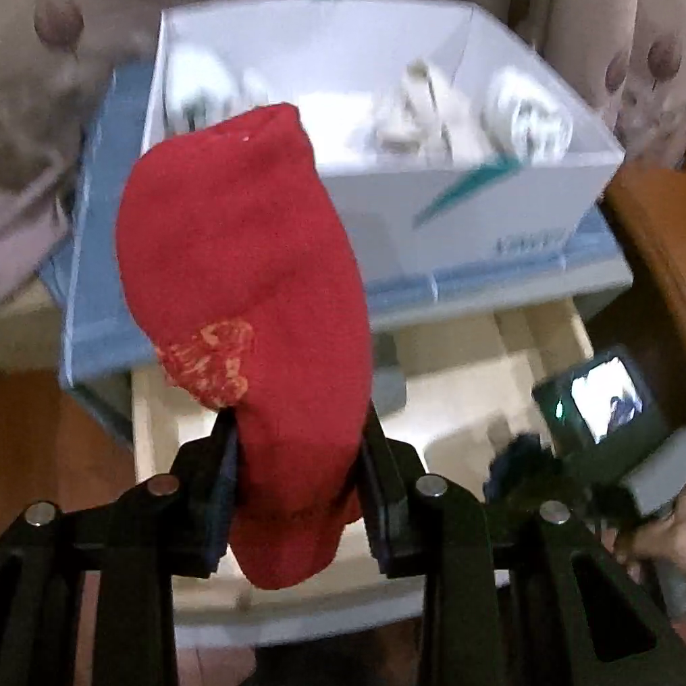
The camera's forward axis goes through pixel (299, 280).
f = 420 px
What would the coordinates of the red sock be in the camera's reference frame (x forward, y left, z up), in m?
Answer: 0.087, 0.011, -0.002
